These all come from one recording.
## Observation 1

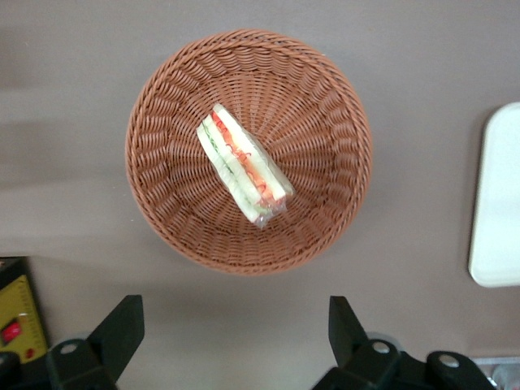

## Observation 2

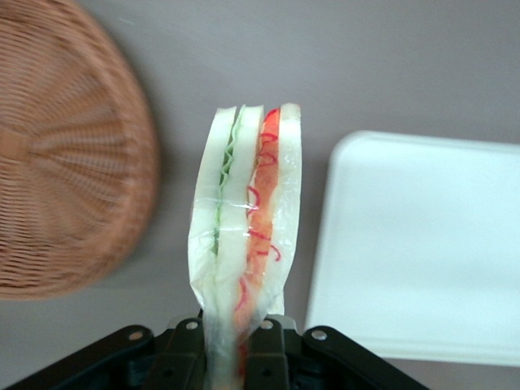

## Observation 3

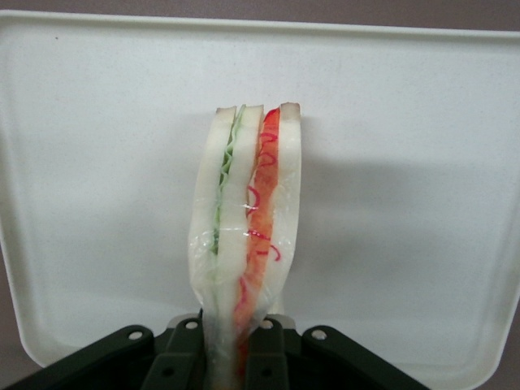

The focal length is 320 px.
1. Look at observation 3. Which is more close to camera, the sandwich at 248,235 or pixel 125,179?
It's the sandwich at 248,235.
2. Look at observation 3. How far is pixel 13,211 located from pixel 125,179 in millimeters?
Estimated: 90 mm.
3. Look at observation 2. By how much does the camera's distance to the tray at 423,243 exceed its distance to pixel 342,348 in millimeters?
248 mm more distance.
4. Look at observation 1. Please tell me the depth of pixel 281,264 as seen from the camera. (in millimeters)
Roughly 414 mm from the viewpoint.
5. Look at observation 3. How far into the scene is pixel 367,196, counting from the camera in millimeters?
Its depth is about 219 mm.
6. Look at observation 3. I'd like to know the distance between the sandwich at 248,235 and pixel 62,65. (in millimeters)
They're about 176 mm apart.
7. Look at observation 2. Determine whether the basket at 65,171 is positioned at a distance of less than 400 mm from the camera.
yep
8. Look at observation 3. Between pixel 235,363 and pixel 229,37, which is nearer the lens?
Pixel 235,363, I think.
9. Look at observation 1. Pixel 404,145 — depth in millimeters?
That's 422 mm.
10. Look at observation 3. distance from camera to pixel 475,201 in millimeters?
Approximately 218 mm.
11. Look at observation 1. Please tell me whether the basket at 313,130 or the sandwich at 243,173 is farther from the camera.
The basket is more distant.
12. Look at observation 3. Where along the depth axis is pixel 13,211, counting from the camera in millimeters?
Somewhere near 230 mm.
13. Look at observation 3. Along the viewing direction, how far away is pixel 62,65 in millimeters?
201 mm.
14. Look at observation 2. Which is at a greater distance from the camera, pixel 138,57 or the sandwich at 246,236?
Pixel 138,57 is further.
